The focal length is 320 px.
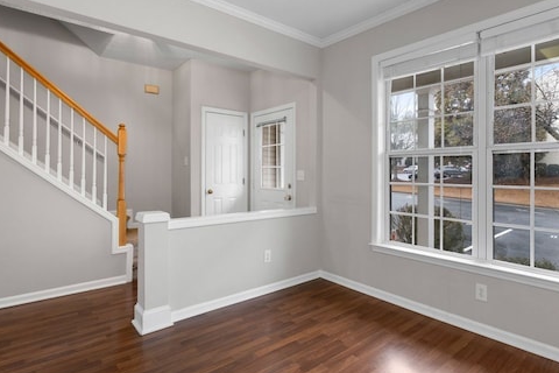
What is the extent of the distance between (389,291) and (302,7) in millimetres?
2864

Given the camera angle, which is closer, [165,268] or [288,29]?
[165,268]

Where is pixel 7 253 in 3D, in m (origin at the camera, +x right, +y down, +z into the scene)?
(-2.53, 0.62, 3.10)

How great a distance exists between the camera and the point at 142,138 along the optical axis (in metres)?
5.50

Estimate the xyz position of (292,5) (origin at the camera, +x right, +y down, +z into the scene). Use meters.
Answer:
(0.13, -1.69, 2.86)

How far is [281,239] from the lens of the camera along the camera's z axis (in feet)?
11.5

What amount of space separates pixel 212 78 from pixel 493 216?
418 centimetres

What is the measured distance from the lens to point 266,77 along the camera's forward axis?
4788 mm

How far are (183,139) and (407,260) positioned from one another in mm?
3874

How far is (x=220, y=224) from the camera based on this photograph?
3034mm

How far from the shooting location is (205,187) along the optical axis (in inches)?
195

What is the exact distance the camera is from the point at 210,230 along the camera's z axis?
9.73 ft

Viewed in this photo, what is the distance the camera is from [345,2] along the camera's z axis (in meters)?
2.81

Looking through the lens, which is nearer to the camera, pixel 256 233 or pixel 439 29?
pixel 439 29

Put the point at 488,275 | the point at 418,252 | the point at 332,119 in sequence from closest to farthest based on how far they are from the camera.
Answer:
the point at 488,275 < the point at 418,252 < the point at 332,119

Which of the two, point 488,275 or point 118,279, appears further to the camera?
point 118,279

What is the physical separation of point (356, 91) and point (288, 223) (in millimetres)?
1624

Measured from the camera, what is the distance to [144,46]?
15.3ft

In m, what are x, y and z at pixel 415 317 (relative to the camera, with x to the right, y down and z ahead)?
(1.19, 1.14, 2.79)

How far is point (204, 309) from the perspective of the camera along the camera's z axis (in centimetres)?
295

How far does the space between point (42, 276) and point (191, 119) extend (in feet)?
8.72

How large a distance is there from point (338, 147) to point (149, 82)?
12.3 ft

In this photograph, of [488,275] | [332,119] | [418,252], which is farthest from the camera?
[332,119]
